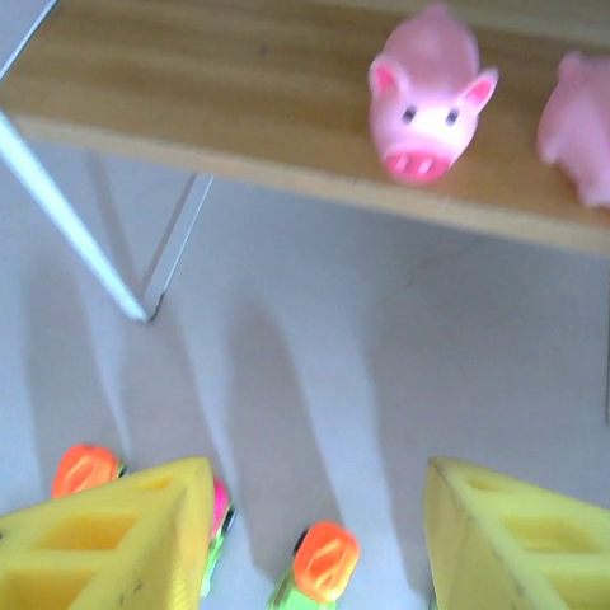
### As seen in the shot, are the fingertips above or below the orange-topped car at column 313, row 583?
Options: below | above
above

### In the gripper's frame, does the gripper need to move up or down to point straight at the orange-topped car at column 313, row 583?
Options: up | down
down

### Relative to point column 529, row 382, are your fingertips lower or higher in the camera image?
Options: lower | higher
lower

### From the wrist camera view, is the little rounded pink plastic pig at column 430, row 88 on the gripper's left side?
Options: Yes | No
No

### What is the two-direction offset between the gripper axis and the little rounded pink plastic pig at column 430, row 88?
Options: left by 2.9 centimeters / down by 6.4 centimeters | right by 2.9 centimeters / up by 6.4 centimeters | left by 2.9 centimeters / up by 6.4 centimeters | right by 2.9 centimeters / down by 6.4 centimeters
right by 2.9 centimeters / up by 6.4 centimeters

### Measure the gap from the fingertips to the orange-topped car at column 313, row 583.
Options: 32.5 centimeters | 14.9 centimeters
14.9 centimeters

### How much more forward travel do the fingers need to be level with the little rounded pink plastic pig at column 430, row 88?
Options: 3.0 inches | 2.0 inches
3.0 inches

